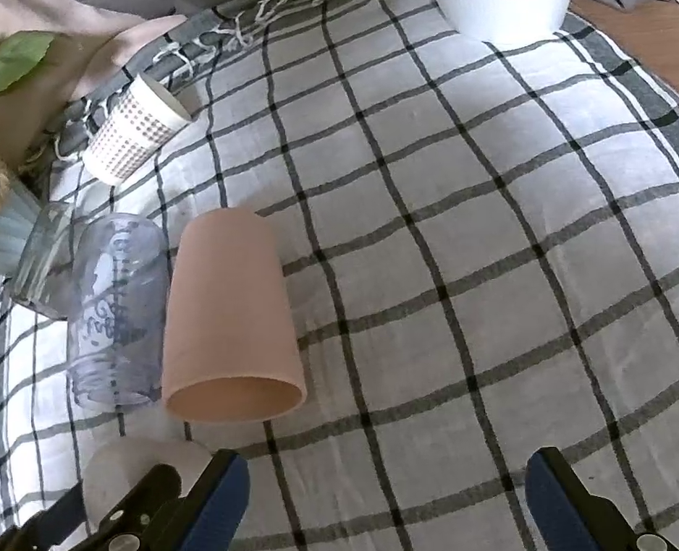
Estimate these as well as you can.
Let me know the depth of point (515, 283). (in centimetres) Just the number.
22.4
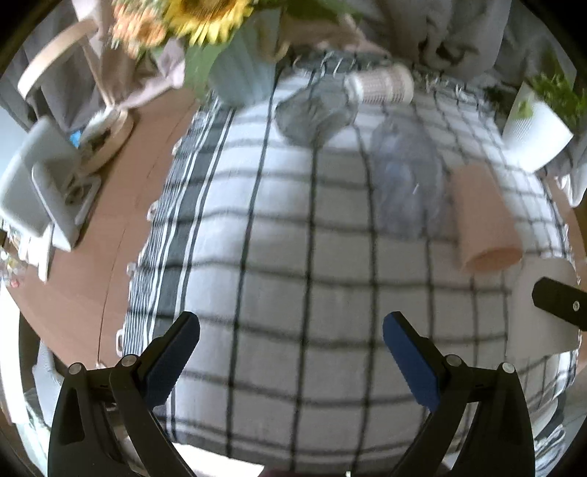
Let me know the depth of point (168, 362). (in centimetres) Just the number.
7.3
